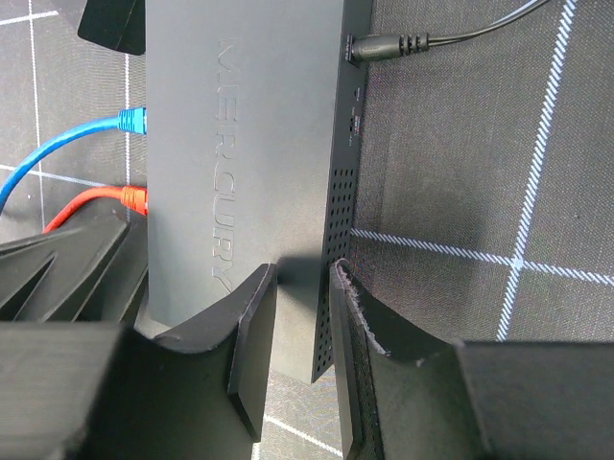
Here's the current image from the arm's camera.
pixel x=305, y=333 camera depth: 6.0 inches
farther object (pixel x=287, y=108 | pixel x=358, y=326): pixel x=287, y=108
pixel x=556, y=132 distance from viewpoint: 4.7 inches
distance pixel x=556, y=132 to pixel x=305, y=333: 4.5 inches
